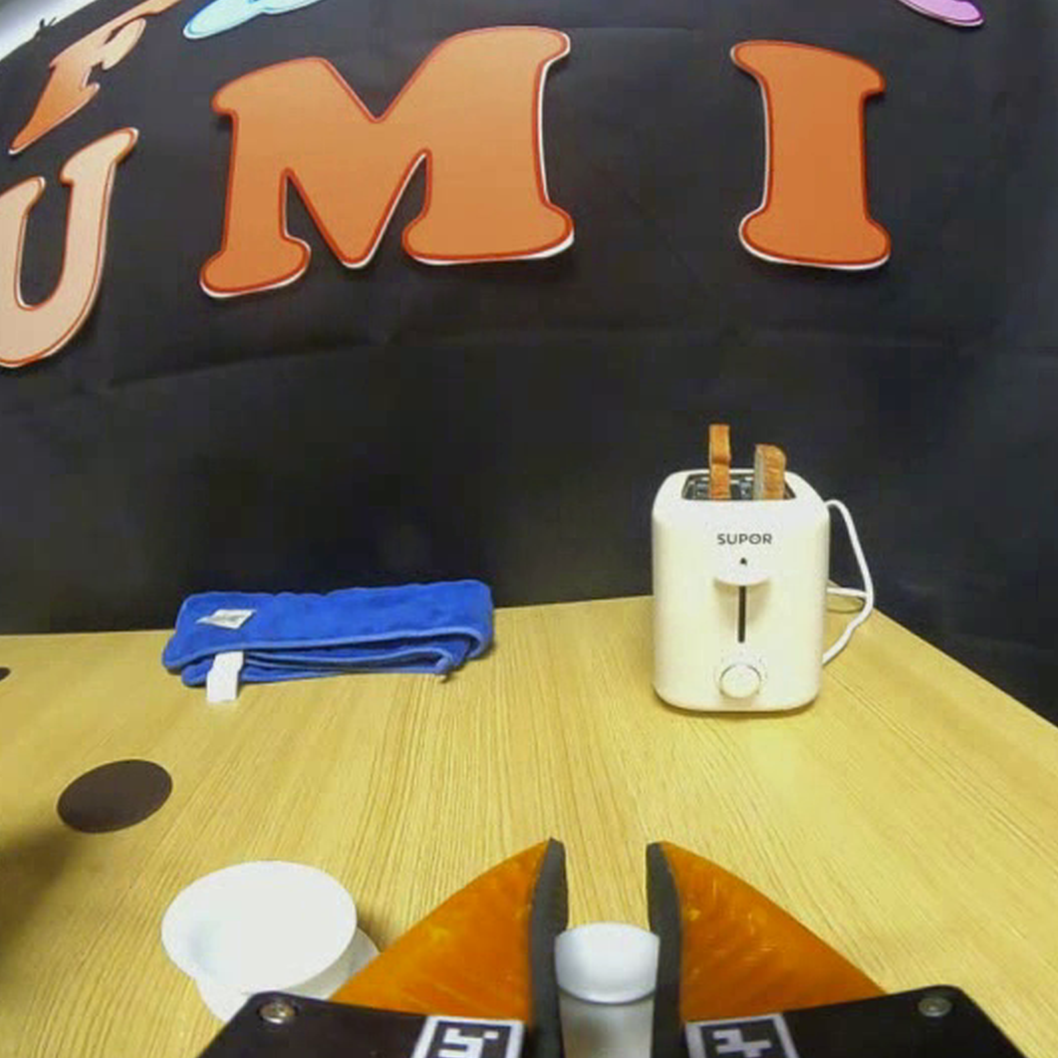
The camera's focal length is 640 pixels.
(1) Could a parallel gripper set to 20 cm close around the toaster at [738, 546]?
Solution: yep
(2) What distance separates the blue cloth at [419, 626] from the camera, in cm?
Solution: about 59.7 cm
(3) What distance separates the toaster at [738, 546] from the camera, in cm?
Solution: about 41.7 cm
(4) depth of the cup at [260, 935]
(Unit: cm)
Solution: about 17.8 cm
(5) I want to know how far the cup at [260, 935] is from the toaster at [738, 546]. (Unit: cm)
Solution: about 36.8 cm
